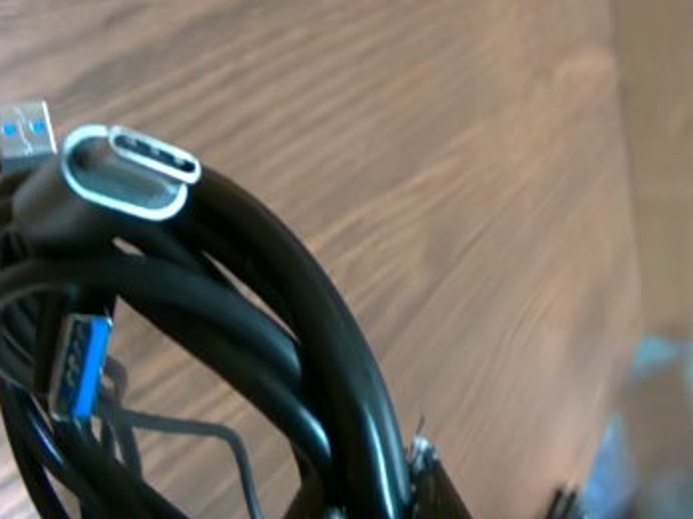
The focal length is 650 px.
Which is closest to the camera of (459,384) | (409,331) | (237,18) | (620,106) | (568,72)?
(237,18)

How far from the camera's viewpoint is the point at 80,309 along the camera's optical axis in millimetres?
103

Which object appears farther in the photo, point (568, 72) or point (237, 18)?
point (568, 72)

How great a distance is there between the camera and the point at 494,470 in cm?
49.2

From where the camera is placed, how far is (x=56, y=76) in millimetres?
219

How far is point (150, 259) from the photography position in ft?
0.312

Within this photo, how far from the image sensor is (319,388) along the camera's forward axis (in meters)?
0.087

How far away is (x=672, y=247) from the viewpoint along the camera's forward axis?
0.864 metres

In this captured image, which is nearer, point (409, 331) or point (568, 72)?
point (409, 331)

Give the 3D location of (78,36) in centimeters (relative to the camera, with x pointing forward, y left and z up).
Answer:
(22.5, 9.1, 7.6)

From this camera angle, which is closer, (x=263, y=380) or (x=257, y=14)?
(x=263, y=380)

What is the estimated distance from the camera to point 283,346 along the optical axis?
0.088 metres

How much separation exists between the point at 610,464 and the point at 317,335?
78.5 centimetres

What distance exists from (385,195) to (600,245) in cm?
44.5

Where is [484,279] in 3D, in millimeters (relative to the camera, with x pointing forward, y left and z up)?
(480, -104, -15)

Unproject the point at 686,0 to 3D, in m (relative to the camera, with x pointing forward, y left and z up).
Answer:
(0.730, -0.398, 0.304)

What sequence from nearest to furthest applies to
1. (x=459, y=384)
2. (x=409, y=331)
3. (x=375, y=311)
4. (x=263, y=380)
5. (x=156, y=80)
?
(x=263, y=380), (x=156, y=80), (x=375, y=311), (x=409, y=331), (x=459, y=384)

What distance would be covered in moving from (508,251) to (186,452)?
331mm

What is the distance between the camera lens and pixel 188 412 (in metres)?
0.261

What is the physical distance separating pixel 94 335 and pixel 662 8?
2.716ft

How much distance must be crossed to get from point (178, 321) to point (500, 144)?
0.449 m

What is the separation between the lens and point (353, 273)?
349 millimetres

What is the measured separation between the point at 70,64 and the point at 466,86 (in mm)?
299
